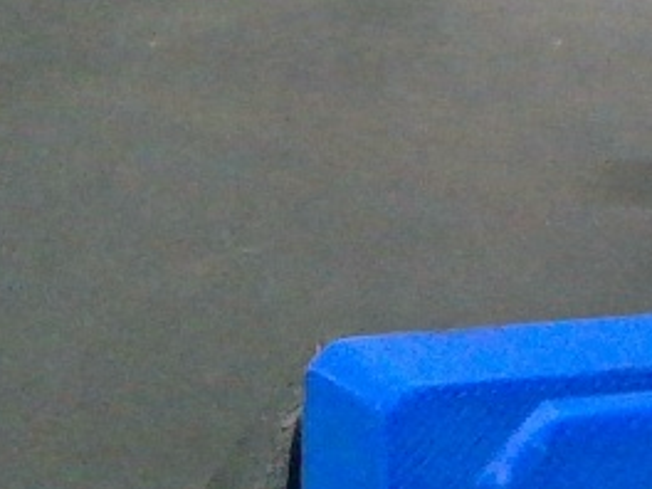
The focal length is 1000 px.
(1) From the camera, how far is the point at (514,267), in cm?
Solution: 50.1
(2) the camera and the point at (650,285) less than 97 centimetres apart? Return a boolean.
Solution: True
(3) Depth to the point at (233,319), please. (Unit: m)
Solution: 0.496
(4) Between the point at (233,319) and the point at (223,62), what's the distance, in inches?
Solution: 10.3
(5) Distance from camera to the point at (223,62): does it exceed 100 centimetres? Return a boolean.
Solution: False
